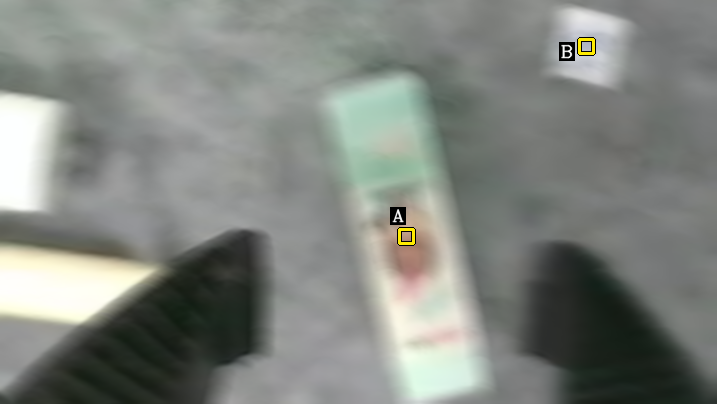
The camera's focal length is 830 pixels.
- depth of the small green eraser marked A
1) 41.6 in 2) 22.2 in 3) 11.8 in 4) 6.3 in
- 4
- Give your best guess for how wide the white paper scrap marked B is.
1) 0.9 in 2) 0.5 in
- 2
